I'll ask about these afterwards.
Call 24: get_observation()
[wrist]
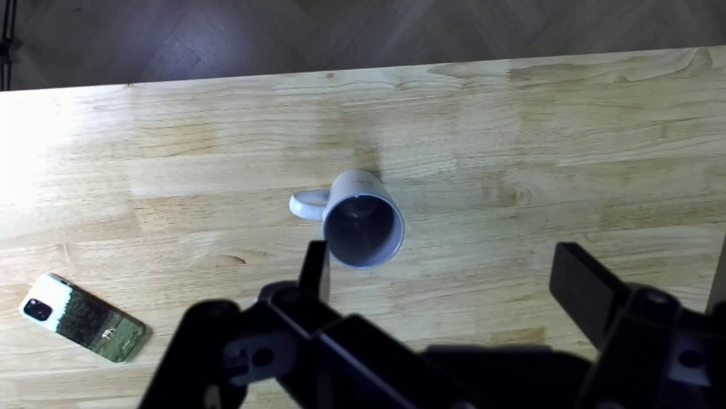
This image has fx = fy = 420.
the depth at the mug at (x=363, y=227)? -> Its depth is about 52.4 centimetres.
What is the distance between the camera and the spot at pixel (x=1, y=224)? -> Roughly 52.2 centimetres from the viewpoint.
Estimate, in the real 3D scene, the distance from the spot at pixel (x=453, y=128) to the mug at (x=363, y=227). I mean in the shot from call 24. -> Approximately 16.9 centimetres.
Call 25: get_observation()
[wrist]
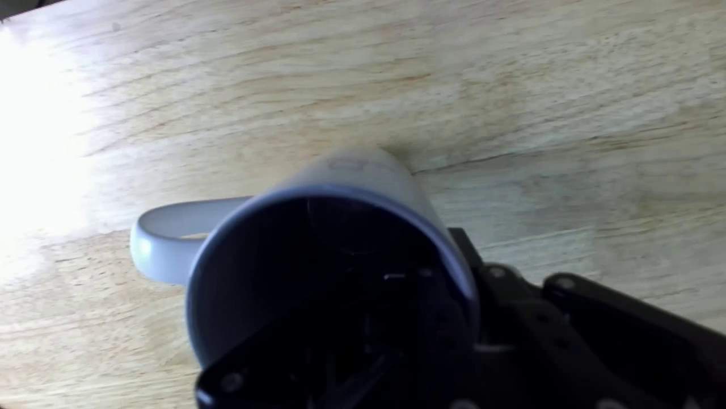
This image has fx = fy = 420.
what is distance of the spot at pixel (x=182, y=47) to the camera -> I'd estimate 24.0 centimetres.
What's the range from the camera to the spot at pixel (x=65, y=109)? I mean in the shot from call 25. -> 25.7 centimetres or so.
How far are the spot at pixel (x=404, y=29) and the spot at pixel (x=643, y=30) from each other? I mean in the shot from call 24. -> approx 78.5 centimetres
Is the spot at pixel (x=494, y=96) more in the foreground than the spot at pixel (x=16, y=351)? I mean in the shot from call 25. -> yes
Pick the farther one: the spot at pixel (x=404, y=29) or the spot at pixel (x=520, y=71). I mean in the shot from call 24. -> the spot at pixel (x=404, y=29)
